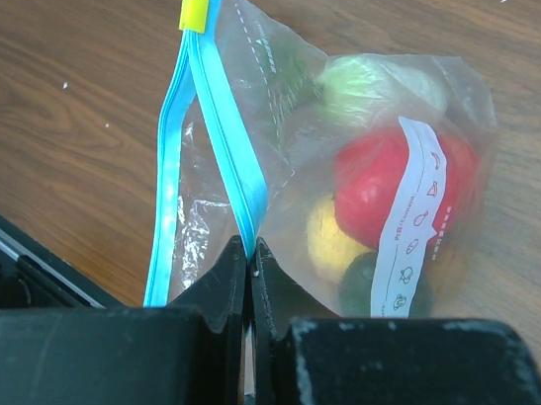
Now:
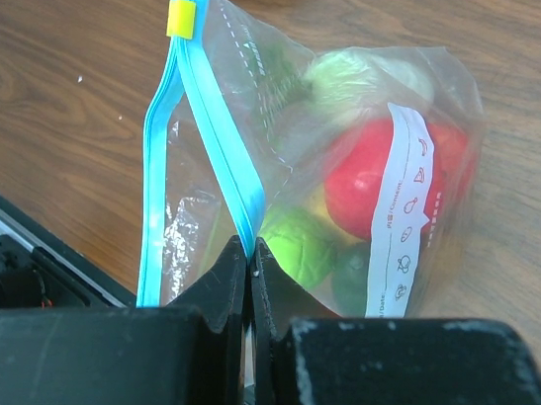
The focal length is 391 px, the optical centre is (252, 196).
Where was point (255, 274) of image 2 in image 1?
on the gripper
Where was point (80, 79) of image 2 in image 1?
[65, 85]
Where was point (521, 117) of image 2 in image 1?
[507, 131]
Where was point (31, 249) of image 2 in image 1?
[16, 258]
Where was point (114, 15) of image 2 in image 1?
[99, 21]
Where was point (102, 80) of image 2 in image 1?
[88, 87]
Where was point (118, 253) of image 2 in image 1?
[106, 262]
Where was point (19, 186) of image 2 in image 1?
[3, 193]
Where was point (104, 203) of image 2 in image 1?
[91, 212]
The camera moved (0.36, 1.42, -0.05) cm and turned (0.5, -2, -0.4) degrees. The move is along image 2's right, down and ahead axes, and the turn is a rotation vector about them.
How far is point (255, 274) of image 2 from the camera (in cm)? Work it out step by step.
In image 1: it moves with the camera, so can't triangulate
Depth by eye ≈ 10.7 cm
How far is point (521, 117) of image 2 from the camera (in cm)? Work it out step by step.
In image 1: (507, 131)
Lens distortion: small
With the camera's turn undone = (507, 131) rotated by (-0.5, 2, 0.4) degrees = (527, 135)
Parallax in y = 135 - 117 = 18 px
Pixels from centre = 135 - 196 = -61 px
Depth = (focal length × move down - pixels from centre × move ahead) / parallax = (391 × 1.42 - (-61) × (-0.05)) / 18 = (555.22 - 3.05) / 18 = 552.17 / 18 = 30.7 cm
